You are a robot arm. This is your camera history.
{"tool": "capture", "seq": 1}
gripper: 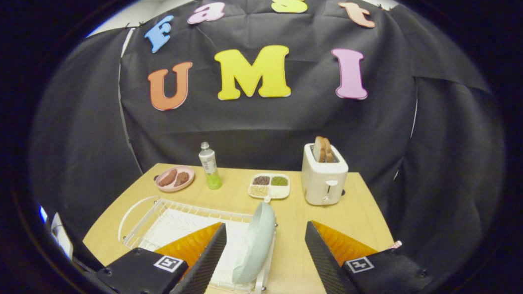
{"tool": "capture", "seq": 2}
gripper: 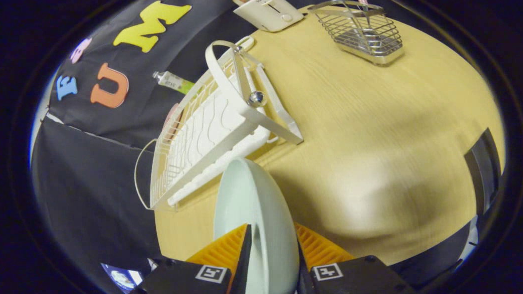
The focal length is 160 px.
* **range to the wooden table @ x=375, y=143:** 12cm.
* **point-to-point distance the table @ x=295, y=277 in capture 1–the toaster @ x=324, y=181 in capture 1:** 34cm.
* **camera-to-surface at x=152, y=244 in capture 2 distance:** 59cm.
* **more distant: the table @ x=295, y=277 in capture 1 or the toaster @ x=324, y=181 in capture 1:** The toaster.
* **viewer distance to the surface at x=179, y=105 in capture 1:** 78cm.
